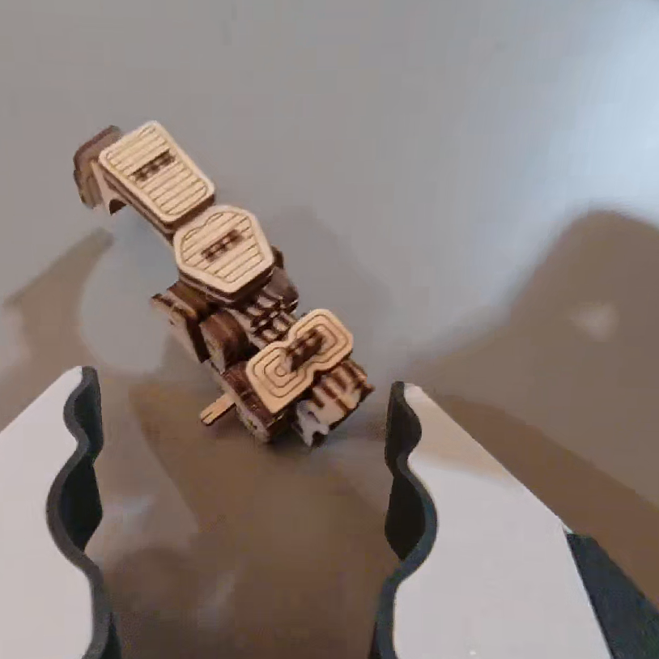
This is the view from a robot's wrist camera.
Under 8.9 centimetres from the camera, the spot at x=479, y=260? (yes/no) no
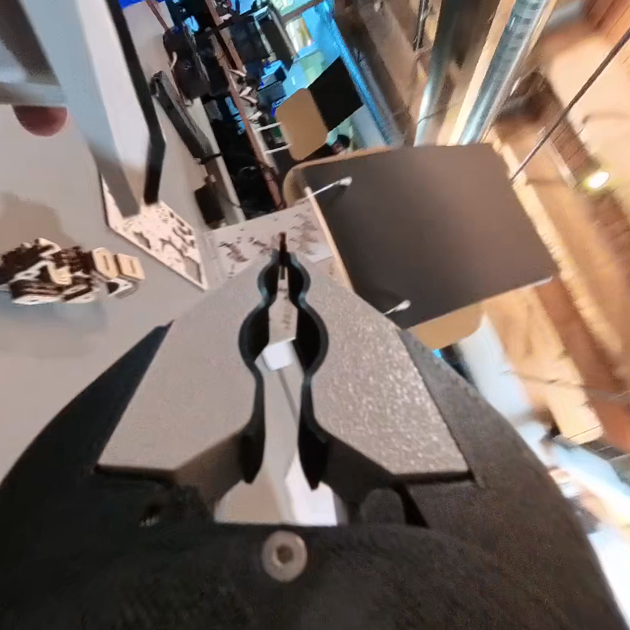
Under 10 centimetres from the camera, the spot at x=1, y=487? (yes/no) yes
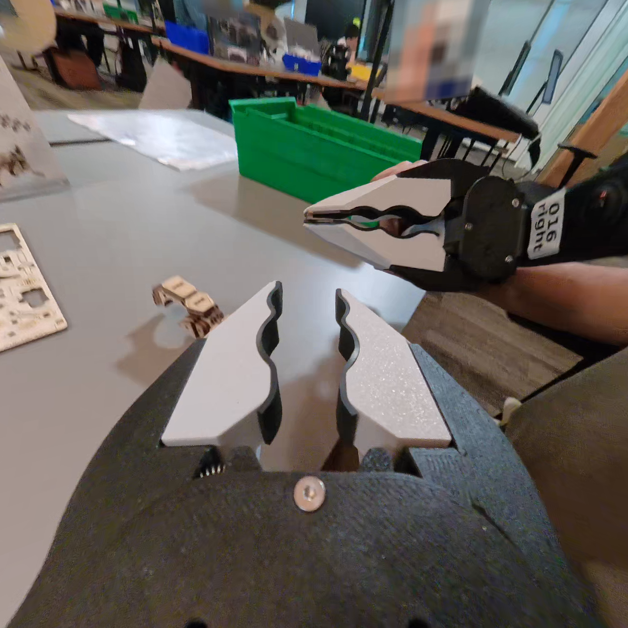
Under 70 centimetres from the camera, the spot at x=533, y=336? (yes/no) no
